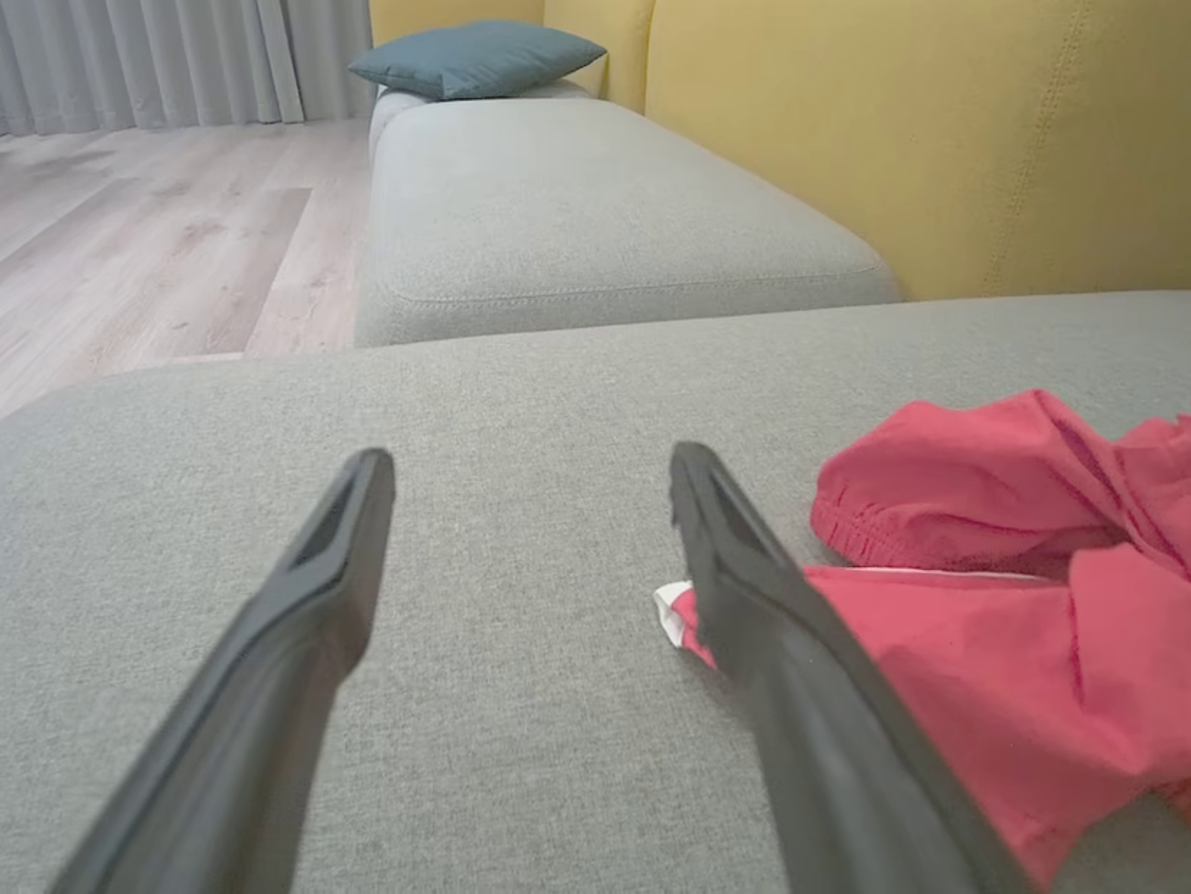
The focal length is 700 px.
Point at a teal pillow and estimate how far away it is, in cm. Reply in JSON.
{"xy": [492, 56], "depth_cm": 162.2}
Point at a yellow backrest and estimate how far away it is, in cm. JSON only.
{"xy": [997, 68], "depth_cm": 63.1}
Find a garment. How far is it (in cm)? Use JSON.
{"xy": [1138, 618], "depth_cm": 18.6}
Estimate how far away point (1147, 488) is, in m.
0.212
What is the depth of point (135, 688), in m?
0.246
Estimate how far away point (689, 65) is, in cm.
132.5
